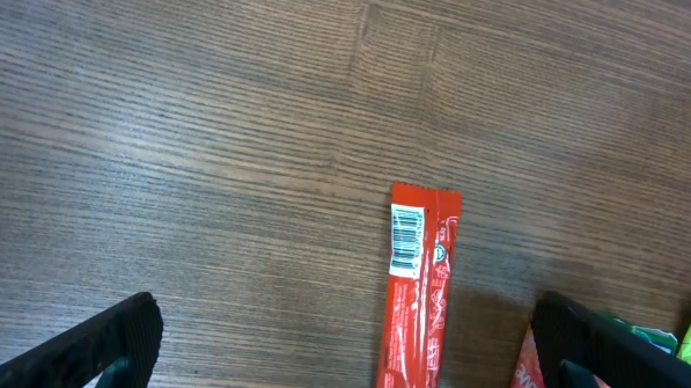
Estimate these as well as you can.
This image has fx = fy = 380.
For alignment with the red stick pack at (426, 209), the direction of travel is right.
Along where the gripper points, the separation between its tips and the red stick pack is 0.083m.
